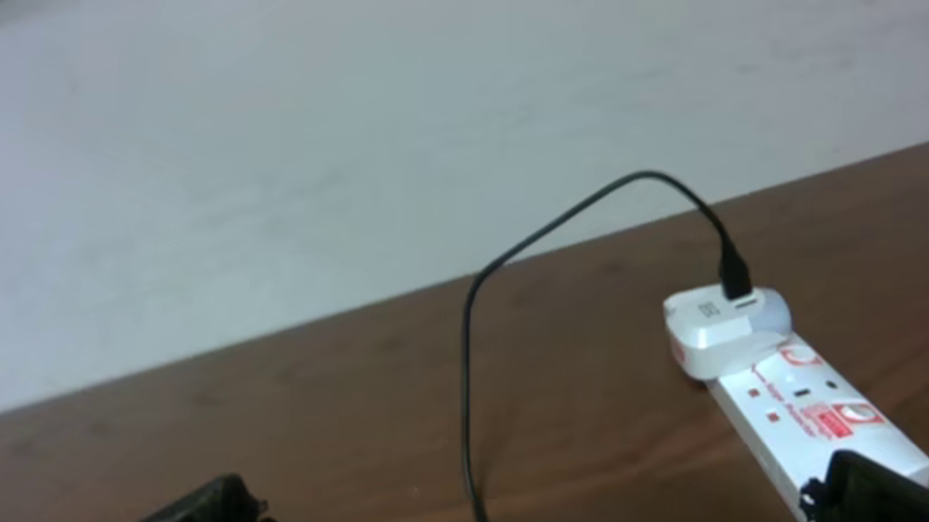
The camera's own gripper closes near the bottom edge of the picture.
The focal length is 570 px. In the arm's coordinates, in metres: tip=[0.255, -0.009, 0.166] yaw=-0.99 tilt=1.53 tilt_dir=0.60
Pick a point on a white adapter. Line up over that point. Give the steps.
White adapter: pixel (728, 332)
Going straight down, the gripper lands: below the image
Offset right in the image: about 0.091 m
Offset up in the image: about 0.217 m
Image right, in the arm's axes = (cos(yaw), sin(yaw)) = (cos(-0.99), sin(-0.99)) = (0.549, -0.836)
Image up, in the arm's axes = (-sin(yaw), cos(yaw)) = (0.836, 0.549)
Move = offset right * image right + offset up * image up = 0.091 * (0.549, -0.836) + 0.217 * (0.836, 0.549) = (0.231, 0.043) m
New position = tip + move = (0.255, -0.009) + (0.231, 0.043) = (0.486, 0.034) m
Length of the move = sqrt(0.231^2 + 0.043^2) = 0.235 m
Lined up before the move (within 0.02 m)? 0.235 >= 0.02, so no
